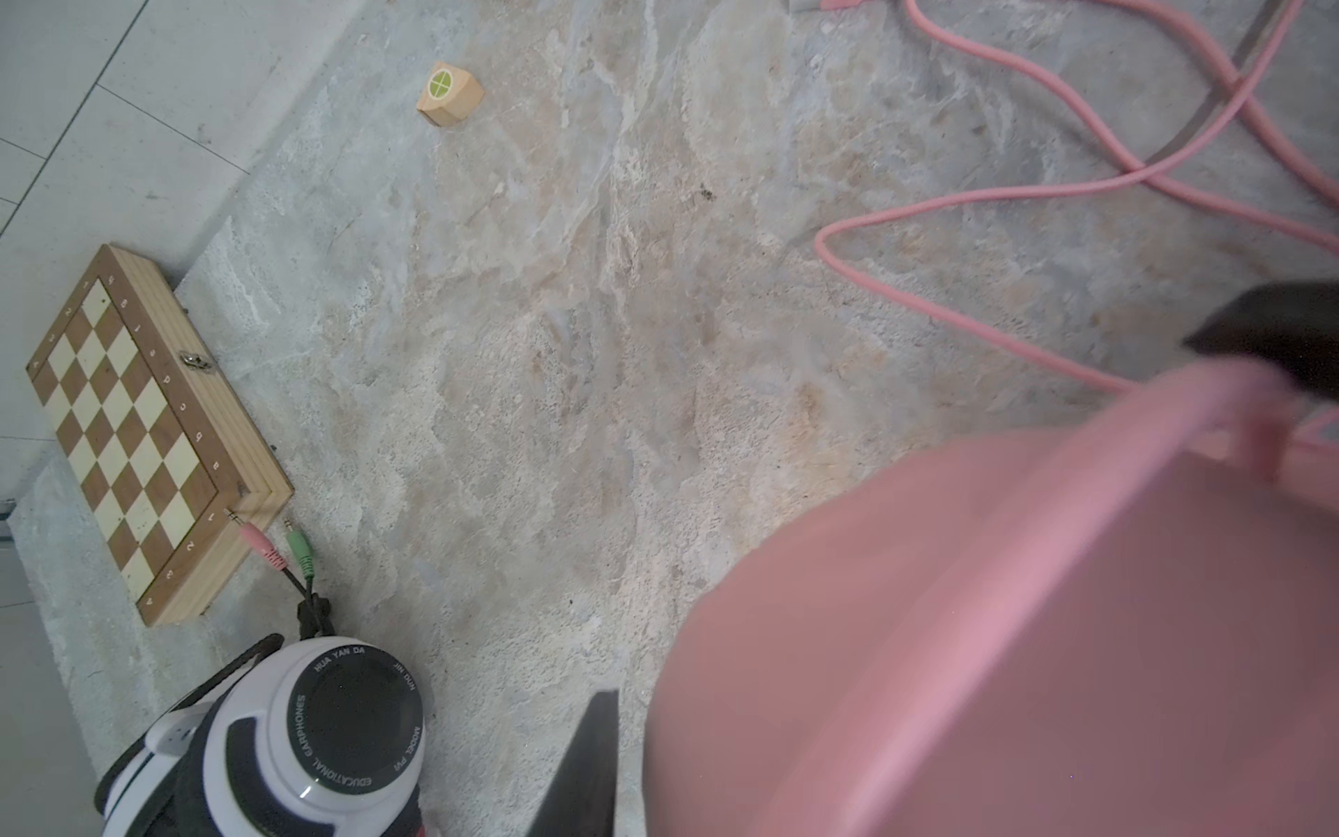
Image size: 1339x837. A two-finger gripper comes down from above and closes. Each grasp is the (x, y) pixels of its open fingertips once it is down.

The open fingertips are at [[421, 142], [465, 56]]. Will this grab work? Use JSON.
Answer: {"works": true}

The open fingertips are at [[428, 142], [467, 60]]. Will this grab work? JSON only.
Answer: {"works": true}

